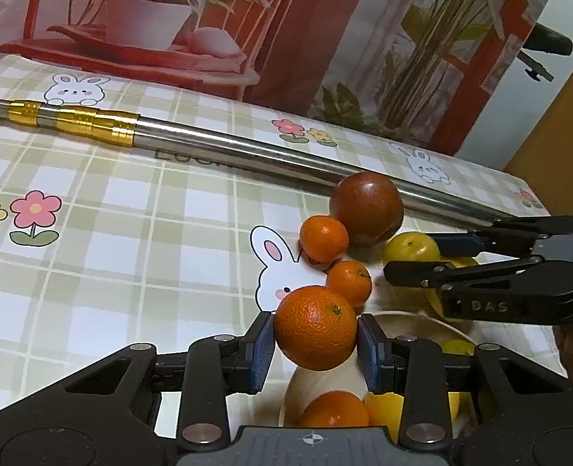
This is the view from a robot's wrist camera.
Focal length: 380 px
**Question:** Say the depth of the orange at (x=315, y=334). Answer in cm.
**Answer:** 13.7 centimeters

**Question:** Any idea how far the point at (x=440, y=179) is from the orange at (x=315, y=334), in cm?
**Answer:** 42.2 centimeters

**Question:** Checking: how far is the point at (x=344, y=97) from my camera right now, in cm?
**Answer:** 67.7 centimeters

**Question:** Which is closer to the camera if you compare the point at (x=563, y=159) and the point at (x=440, y=179)?
**Answer:** the point at (x=440, y=179)

**Question:** How far are the point at (x=341, y=90) and the point at (x=22, y=165) from each other, in cm?
**Answer:** 56.0 centimeters

**Question:** Give me the depth of the point at (x=22, y=165). Answer in cm.
**Answer:** 25.5 centimeters

**Question:** the point at (x=145, y=92) or the point at (x=341, y=90) nearer to camera
**Answer:** the point at (x=145, y=92)

